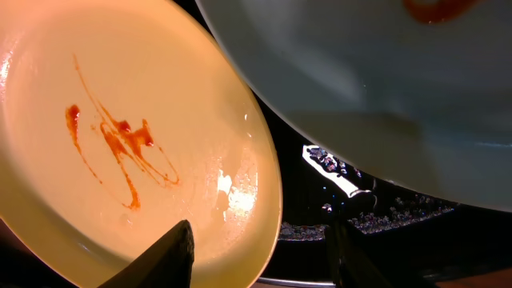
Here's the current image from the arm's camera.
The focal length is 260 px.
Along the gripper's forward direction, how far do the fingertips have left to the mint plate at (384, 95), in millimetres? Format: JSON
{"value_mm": 20}

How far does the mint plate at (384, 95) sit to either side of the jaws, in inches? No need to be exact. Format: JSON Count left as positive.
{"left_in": -2}

